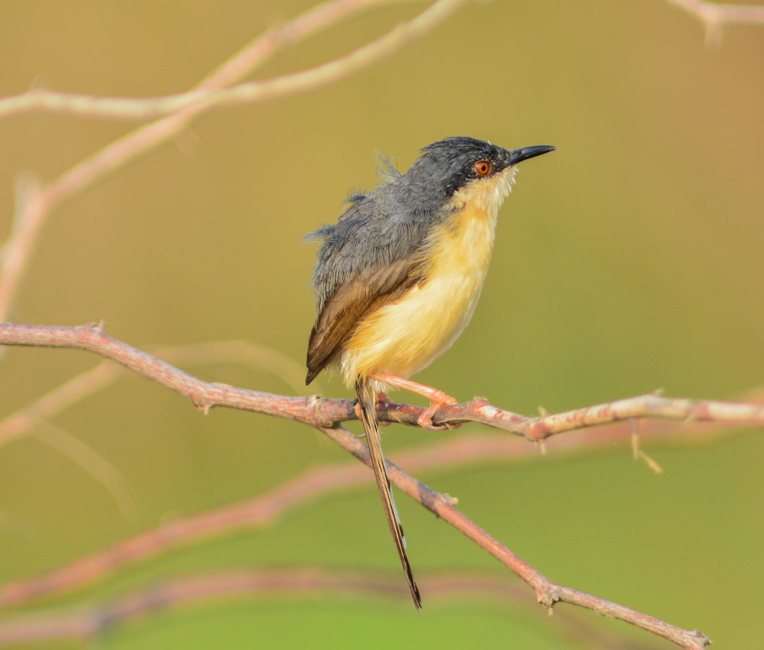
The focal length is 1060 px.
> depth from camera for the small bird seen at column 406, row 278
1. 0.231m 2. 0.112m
1
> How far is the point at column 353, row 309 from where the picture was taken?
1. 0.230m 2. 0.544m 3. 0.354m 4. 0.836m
1
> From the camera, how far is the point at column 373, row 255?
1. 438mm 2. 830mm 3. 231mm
3
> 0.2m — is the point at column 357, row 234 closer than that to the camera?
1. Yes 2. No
2
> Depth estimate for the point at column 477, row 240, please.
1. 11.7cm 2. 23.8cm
2
